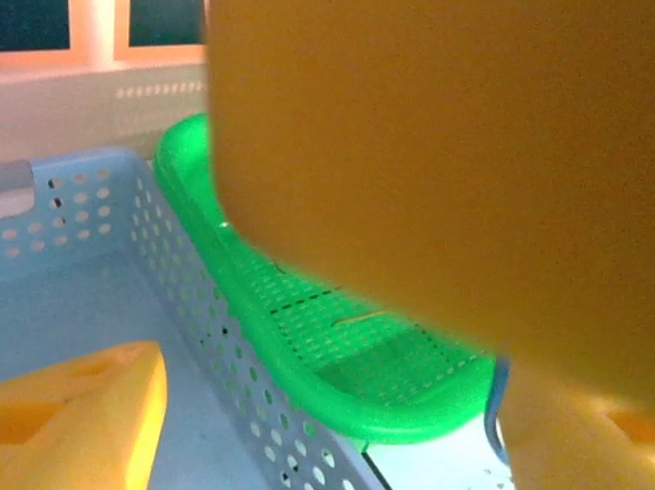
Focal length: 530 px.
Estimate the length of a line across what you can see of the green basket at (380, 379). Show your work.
Real size: about 20.8 cm
Edge pixels: (159, 184), (451, 429)
Size in pixels = sqrt((451 - 159)^2 + (429 - 184)^2) = 381 px
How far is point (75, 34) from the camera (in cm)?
38.2
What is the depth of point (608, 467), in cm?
6.0
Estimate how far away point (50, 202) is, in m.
0.335
